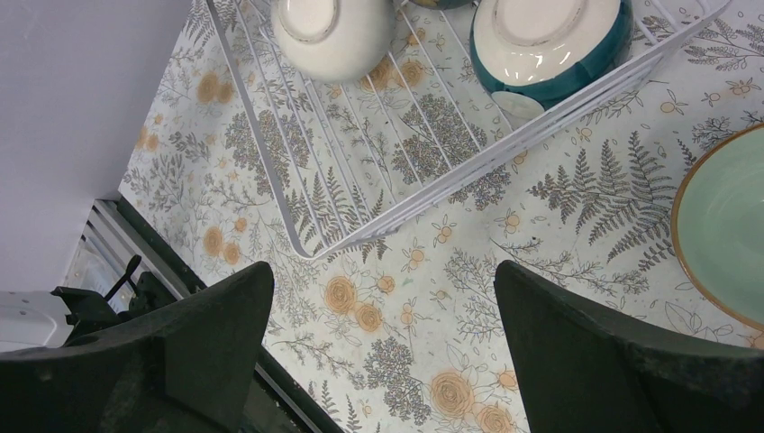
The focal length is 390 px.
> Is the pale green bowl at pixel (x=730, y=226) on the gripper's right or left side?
right
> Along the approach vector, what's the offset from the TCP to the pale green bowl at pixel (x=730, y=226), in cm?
8.5
